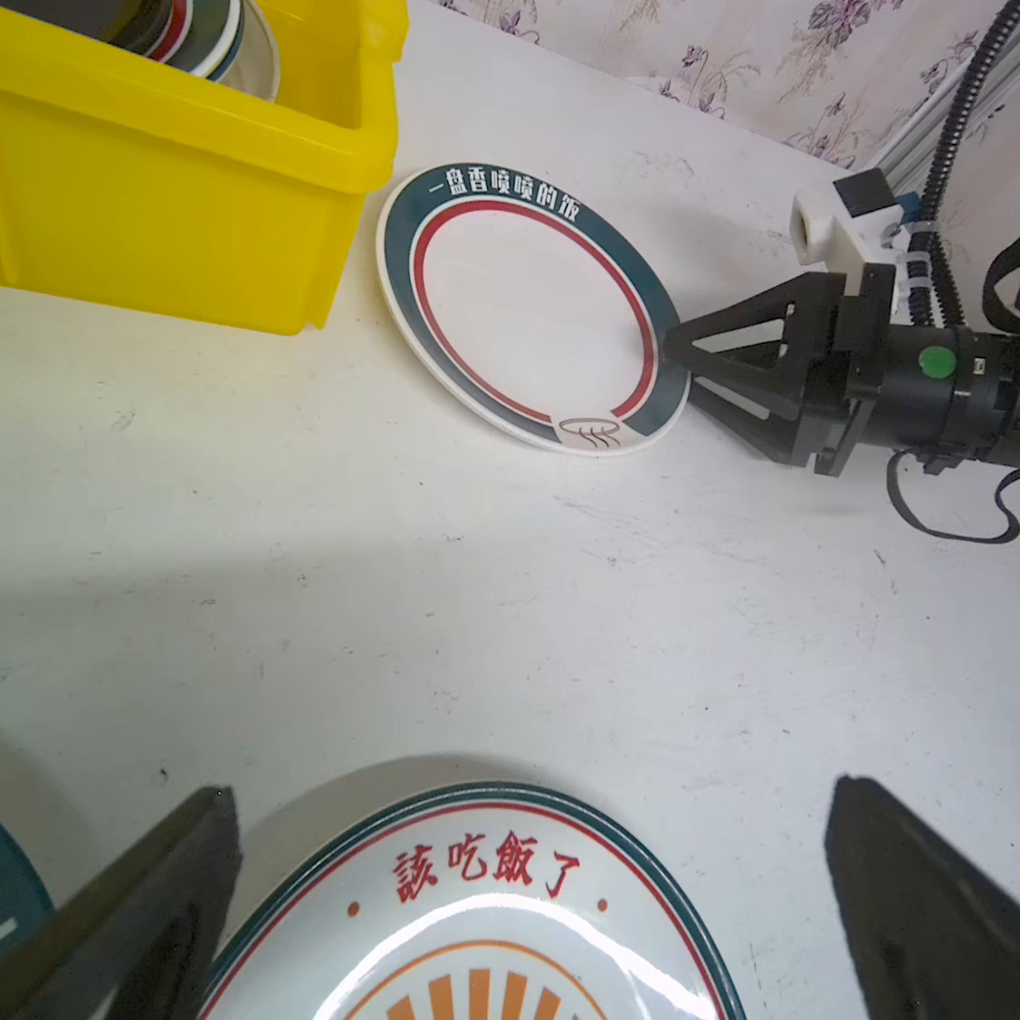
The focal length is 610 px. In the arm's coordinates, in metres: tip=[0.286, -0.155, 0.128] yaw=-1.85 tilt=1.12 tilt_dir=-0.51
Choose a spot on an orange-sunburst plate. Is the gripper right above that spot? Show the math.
Orange-sunburst plate: pixel (481, 921)
Where the gripper would land: (376, 868)
Error right in the image ≈ 0.038 m
Error up in the image ≈ -0.012 m
Image right, in the arm's axes = (cos(yaw), sin(yaw)) = (cos(-1.85), sin(-1.85)) = (-0.276, -0.961)
Image up, in the arm's axes = (-sin(yaw), cos(yaw)) = (0.961, -0.276)
Move = error right × image right + error up × image up = 0.038 × (-0.276, -0.961) + (-0.012) × (0.961, -0.276) = (-0.022, -0.033) m
New position = tip + move = (0.286, -0.155) + (-0.022, -0.033) = (0.264, -0.188) m
Distance to move = √((-0.022)² + (-0.033)²) = 0.040 m
Lined up (within 0.02 m)? 0.040 ≥ 0.02, so no
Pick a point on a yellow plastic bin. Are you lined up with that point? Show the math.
Yellow plastic bin: pixel (10, 170)
Where the gripper would land: (376, 868)
Error right in the image ≈ -0.137 m
Error up in the image ≈ 0.153 m
Image right, in the arm's axes = (cos(yaw), sin(yaw)) = (cos(-1.85), sin(-1.85)) = (-0.276, -0.961)
Image up, in the arm's axes = (-sin(yaw), cos(yaw)) = (0.961, -0.276)
Move = error right × image right + error up × image up = -0.137 × (-0.276, -0.961) + 0.153 × (0.961, -0.276) = (0.185, 0.089) m
New position = tip + move = (0.286, -0.155) + (0.185, 0.089) = (0.471, -0.066) m
Distance to move = √(0.185² + 0.089²) = 0.205 m
Lined up (within 0.02 m)? 0.205 ≥ 0.02, so no
